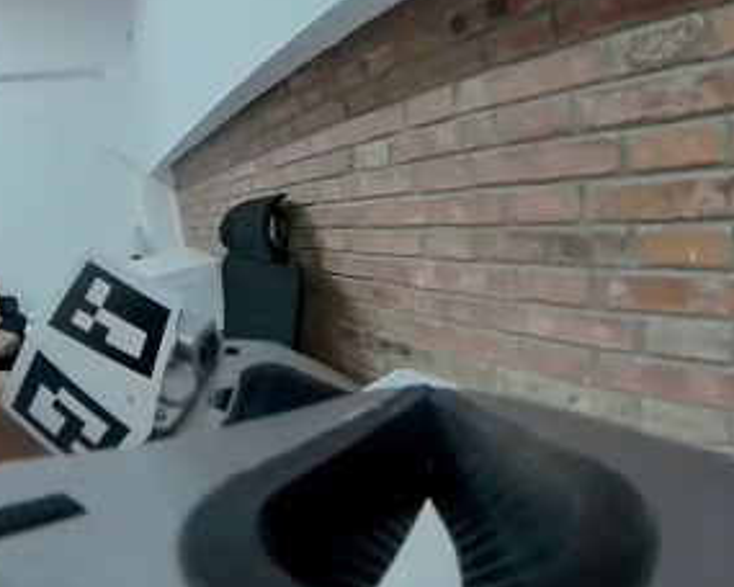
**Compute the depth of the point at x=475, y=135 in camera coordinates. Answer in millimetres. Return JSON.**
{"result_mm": 515}

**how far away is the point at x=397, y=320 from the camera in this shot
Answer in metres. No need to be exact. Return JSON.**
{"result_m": 0.80}

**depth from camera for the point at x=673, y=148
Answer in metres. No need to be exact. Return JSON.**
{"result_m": 0.31}

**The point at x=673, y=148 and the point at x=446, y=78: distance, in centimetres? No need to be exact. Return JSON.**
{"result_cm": 35}

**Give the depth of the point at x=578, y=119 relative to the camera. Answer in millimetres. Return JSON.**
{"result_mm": 386}

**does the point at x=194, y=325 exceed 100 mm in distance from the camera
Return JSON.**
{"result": true}

